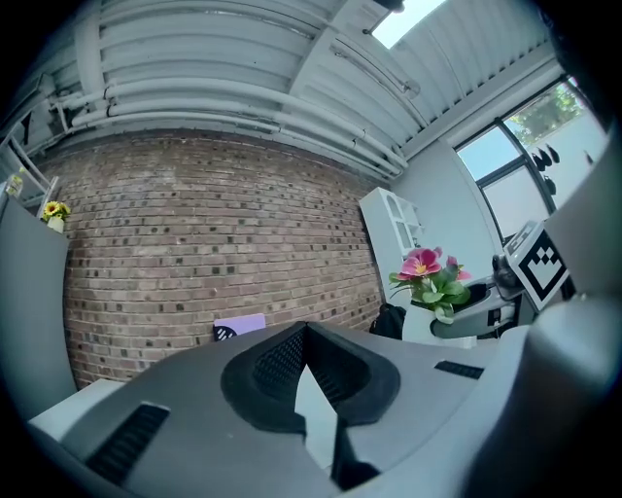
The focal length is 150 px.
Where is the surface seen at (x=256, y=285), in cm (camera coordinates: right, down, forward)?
(-30.2, 20.2, 78.0)

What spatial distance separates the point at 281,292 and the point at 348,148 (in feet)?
5.326

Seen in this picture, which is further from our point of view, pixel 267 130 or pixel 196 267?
pixel 267 130

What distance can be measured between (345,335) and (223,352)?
73 millimetres

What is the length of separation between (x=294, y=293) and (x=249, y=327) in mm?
338

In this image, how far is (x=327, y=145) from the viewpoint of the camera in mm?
1360

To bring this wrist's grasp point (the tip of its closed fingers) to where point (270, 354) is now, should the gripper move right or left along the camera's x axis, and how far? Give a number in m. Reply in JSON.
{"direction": "left", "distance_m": 0.029}

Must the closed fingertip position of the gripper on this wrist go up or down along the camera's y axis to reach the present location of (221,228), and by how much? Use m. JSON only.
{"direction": "up", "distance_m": 0.178}

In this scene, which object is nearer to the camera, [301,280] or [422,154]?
[301,280]

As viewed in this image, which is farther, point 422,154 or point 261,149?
point 422,154

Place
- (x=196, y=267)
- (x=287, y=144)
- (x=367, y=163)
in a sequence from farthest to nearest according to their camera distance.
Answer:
(x=367, y=163)
(x=287, y=144)
(x=196, y=267)

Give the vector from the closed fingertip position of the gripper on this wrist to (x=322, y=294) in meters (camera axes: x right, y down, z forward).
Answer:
(0.074, 0.252, 0.862)

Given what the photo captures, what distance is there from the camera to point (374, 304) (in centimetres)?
119.6

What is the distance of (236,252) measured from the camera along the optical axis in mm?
781

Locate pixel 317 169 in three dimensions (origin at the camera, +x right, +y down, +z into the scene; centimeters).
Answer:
(7.3, -81.4, 138.3)

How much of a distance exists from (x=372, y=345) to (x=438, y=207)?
2.424m

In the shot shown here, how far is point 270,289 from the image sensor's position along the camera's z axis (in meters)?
0.815

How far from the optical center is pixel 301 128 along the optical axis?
44.21 inches

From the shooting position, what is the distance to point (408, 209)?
1568 mm

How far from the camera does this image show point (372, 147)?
5.085 ft

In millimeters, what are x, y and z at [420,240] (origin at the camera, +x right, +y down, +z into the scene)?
(1283, -102, 1472)

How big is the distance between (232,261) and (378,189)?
1317mm

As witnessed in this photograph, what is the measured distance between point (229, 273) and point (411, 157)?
2.867 meters

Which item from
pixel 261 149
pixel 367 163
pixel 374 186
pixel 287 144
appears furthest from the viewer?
pixel 374 186

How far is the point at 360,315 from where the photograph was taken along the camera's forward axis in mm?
1077

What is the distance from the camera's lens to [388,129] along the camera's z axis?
5.262 ft

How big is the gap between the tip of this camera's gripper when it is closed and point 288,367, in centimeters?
4.4
